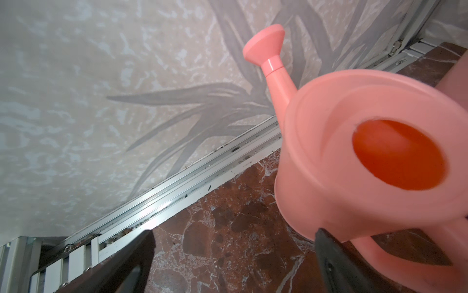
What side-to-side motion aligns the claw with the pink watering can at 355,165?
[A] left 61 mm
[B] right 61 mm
[B]
